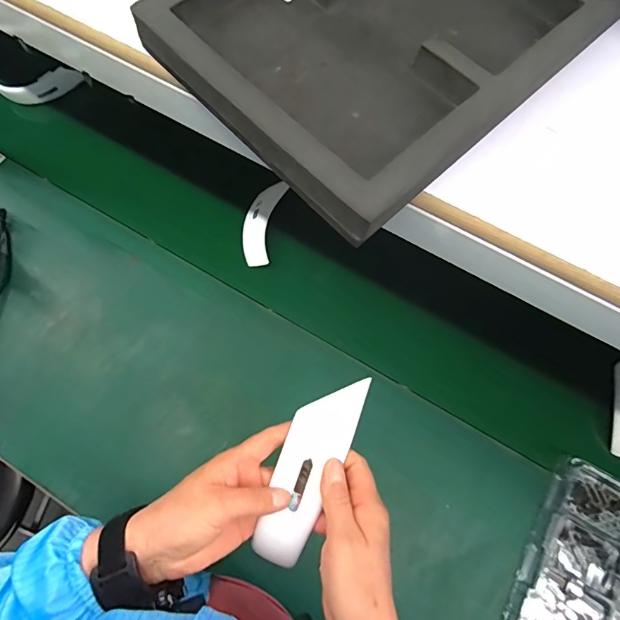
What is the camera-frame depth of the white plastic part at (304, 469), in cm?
35.9
